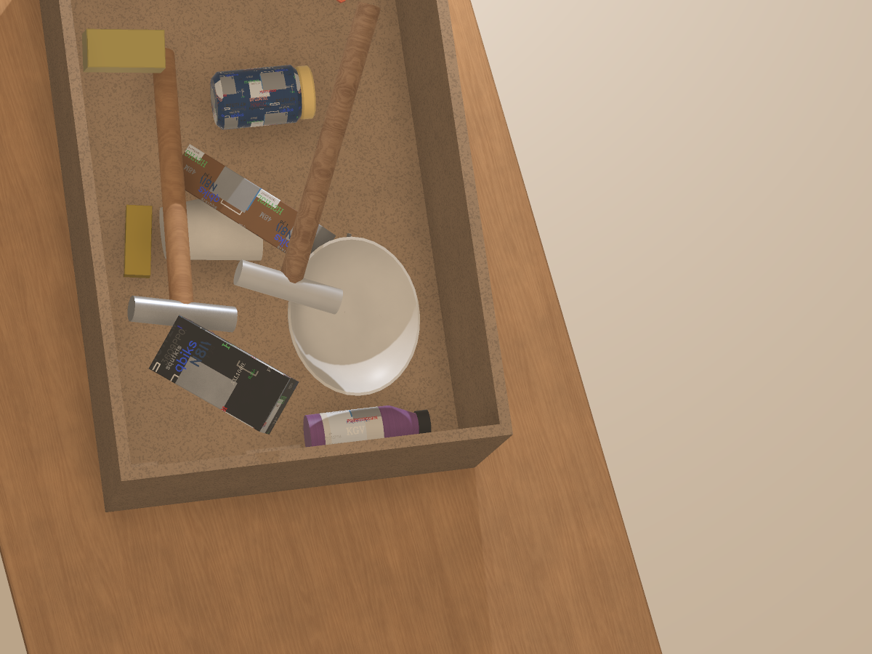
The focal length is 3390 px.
The estimated depth of the surface at (469, 567) from the camera is 3.63 metres.
The estimated depth of the hammer at (317, 183) from the camera is 3.47 metres.
The estimated depth of the surface at (105, 457) from the camera is 3.51 metres.
